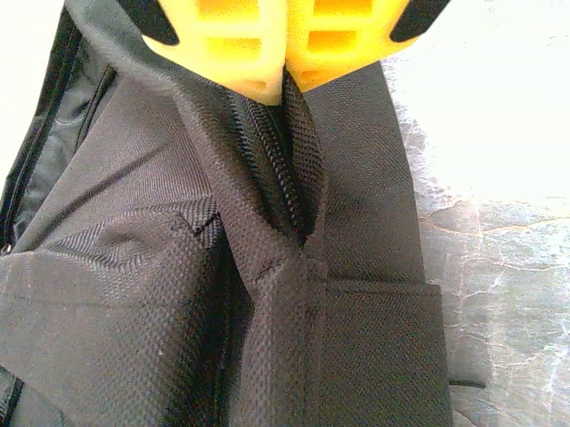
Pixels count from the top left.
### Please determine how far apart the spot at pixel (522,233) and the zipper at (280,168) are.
128 mm

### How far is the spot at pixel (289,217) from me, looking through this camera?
82 mm

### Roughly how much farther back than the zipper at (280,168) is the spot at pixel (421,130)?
108 mm

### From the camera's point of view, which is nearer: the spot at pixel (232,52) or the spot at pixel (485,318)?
the spot at pixel (232,52)

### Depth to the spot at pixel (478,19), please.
192 mm

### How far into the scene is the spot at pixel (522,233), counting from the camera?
155 mm

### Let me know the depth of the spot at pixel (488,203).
166 mm

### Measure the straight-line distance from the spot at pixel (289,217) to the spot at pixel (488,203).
127 mm

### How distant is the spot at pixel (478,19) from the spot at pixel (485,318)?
160 mm

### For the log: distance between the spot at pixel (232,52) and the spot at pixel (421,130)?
150 mm

